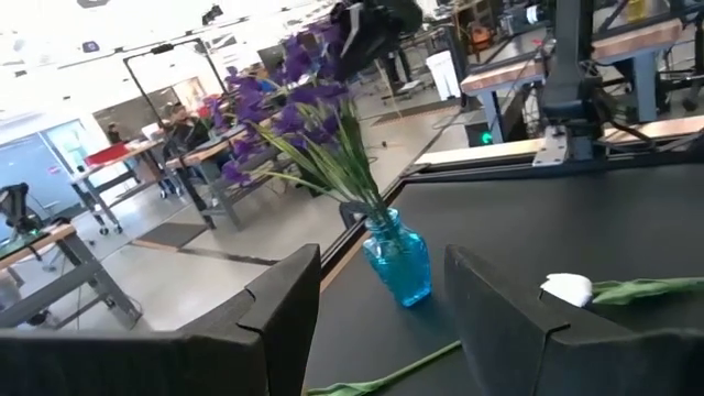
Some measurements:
Q: Reading the scene left to right like a line of text, which comes first, the white tulip at <568, 286> or the blue vase at <394, 248>?
A: the blue vase
Q: If image x increased to the left instead, would the x of the white tulip at <568, 286> minus the x of the blue vase at <394, 248> be positive or negative?
A: negative
